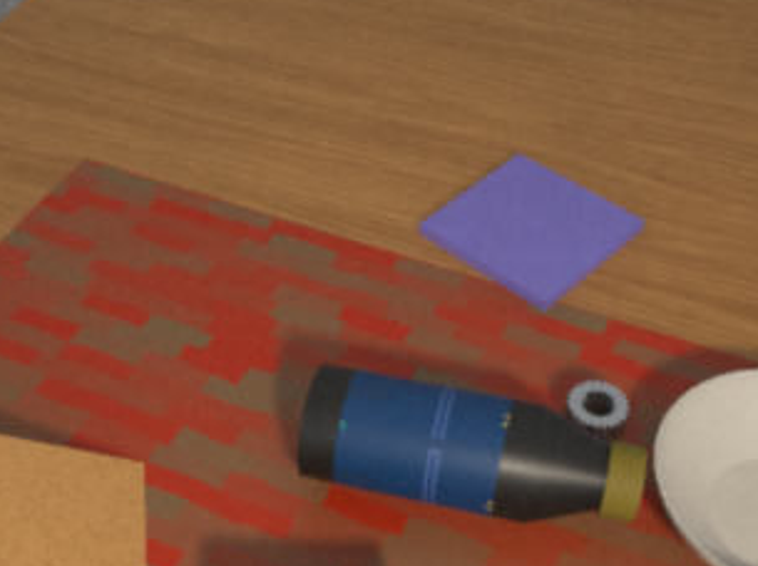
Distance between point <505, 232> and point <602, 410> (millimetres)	122 mm
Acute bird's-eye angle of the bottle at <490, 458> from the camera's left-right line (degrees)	14°
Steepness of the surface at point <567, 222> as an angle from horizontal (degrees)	0°
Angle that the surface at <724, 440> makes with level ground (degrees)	34°
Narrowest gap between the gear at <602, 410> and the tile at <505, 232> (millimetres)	61 mm
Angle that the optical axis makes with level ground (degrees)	44°
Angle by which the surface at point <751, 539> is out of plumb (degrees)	90°
